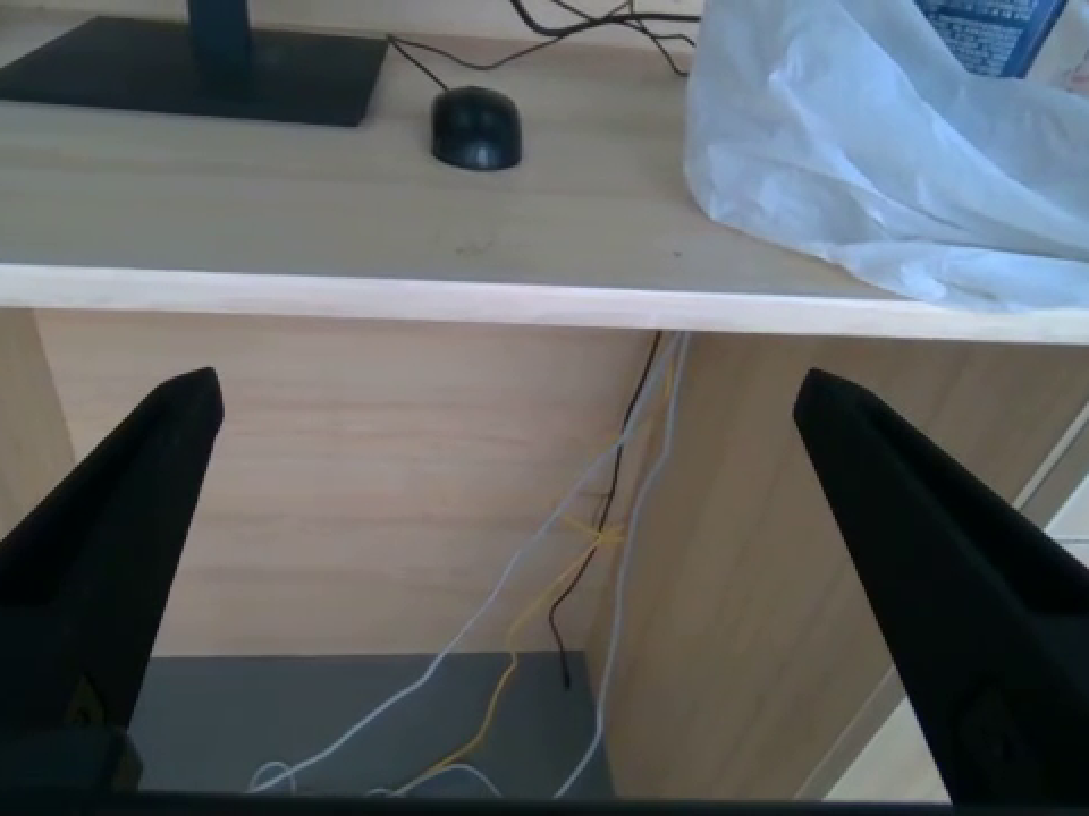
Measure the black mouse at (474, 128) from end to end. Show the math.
Real size ≈ 4.9 cm
Edge pixels: (432, 128), (520, 128)
Size in pixels = 520 − 432 = 88 px
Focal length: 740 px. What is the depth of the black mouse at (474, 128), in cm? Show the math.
Distance = focal length × real size ÷ size in pixels = 740 × 4.9 ÷ 88 = 41.2 cm
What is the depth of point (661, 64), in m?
0.615
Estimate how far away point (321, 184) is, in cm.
36.4
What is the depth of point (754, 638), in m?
0.704
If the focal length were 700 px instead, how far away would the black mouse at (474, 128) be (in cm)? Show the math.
Distance = focal length × real size ÷ size in pixels = 700 × 4.9 ÷ 88 = 39.0 cm
